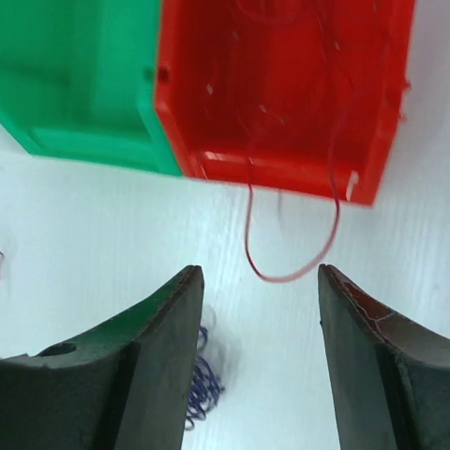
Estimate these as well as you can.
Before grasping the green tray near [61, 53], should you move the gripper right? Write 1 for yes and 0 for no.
0
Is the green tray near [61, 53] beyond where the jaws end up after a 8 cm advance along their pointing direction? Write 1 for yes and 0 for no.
1
